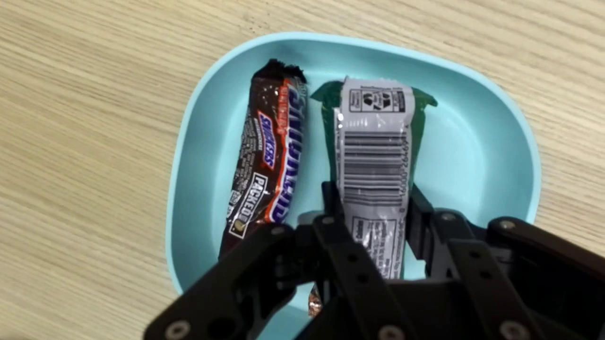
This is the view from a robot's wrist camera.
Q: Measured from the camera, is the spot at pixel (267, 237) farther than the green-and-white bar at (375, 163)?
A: nope
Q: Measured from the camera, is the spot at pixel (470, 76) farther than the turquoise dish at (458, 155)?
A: nope
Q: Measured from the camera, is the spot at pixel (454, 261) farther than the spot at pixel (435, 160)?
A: nope
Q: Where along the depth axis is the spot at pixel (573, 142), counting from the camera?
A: 18.7 centimetres
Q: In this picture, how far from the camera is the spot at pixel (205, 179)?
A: 21.7 centimetres
